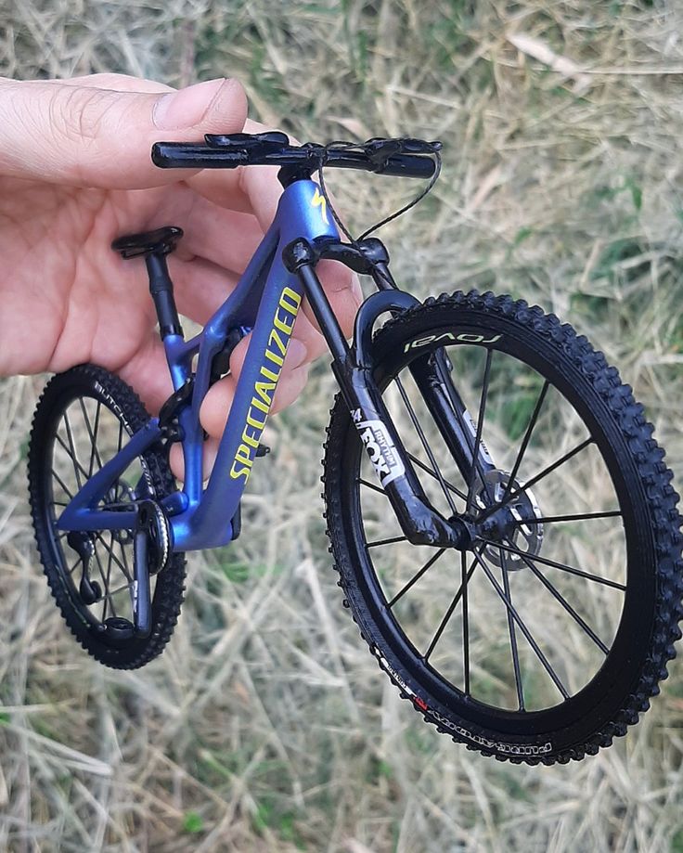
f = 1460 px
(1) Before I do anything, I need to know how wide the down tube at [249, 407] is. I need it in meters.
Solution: 0.007 meters.
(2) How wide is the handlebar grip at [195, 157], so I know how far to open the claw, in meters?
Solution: 0.004 meters.
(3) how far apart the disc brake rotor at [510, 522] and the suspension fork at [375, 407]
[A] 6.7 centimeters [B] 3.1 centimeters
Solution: B
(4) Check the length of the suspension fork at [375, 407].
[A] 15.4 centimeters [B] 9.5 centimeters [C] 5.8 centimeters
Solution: C
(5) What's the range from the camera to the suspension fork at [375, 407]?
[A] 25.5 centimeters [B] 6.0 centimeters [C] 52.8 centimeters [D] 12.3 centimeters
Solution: A
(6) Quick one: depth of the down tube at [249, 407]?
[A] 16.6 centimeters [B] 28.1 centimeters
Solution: B
